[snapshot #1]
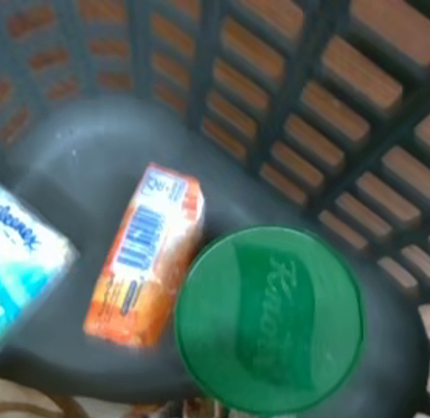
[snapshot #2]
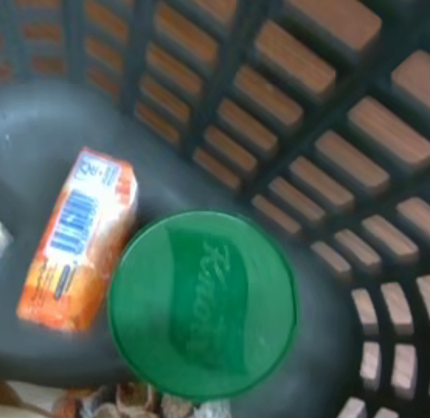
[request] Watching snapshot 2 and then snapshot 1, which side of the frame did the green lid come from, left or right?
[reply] left
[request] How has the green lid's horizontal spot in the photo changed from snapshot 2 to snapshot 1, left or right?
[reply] right
